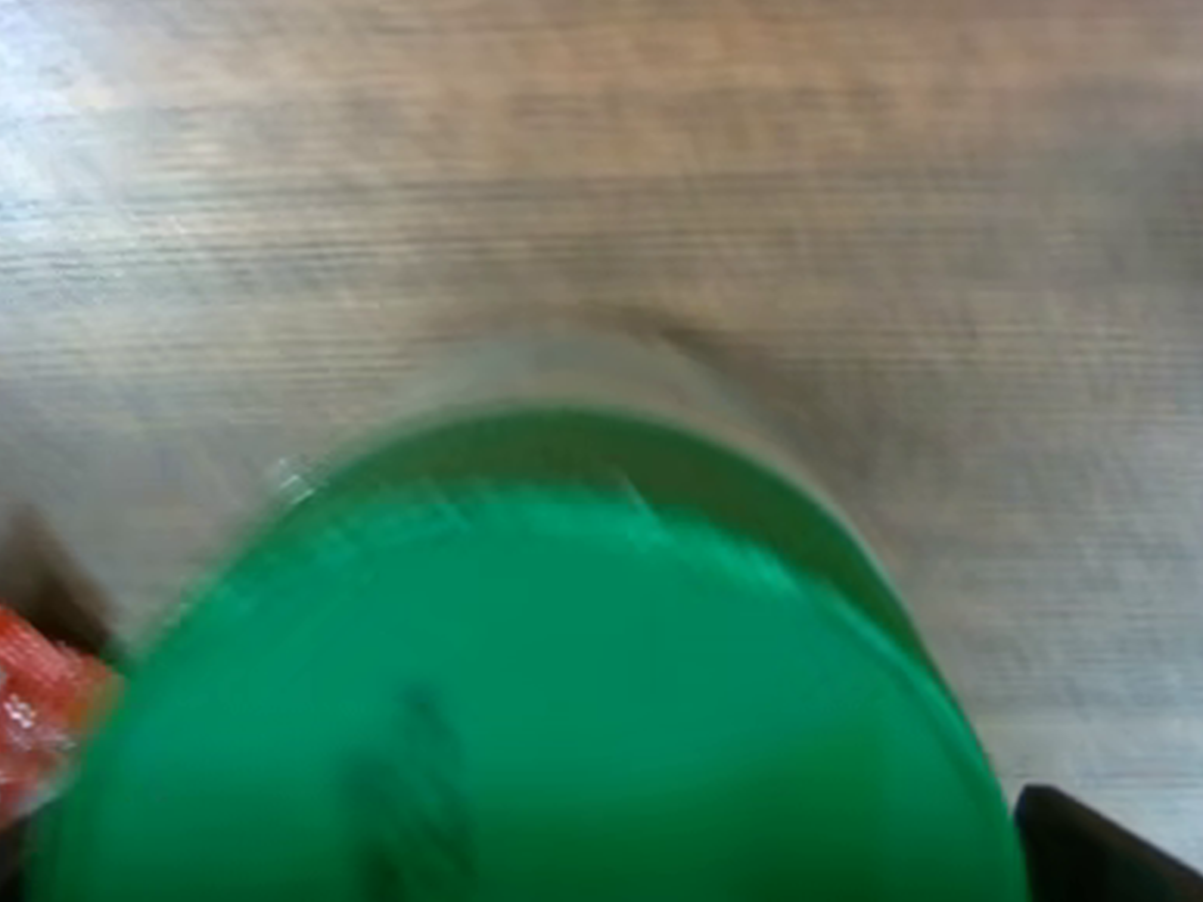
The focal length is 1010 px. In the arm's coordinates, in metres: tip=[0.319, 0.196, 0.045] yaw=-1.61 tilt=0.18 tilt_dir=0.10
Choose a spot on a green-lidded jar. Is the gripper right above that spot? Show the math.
Green-lidded jar: pixel (533, 763)
Going straight down, the gripper lands at: (566, 835)
Gap right in the image ~ -0.001 m
Gap up in the image ~ 0.022 m
Image right, in the arm's axes = (cos(yaw), sin(yaw)) = (cos(-1.61), sin(-1.61)) = (-0.039, -0.999)
Image up, in the arm's axes = (-sin(yaw), cos(yaw)) = (0.999, -0.039)
Move = gap right * image right + gap up * image up = -0.001 * (-0.039, -0.999) + 0.022 * (0.999, -0.039) = (0.022, 0.000) m
Goal = tip + move = (0.319, 0.196) + (0.022, 0.000) = (0.341, 0.196) m
Length of the move = sqrt(0.022**2 + 0.000**2) = 0.022 m
Lined up (within 0.02 m)? 0.022 >= 0.02, so no
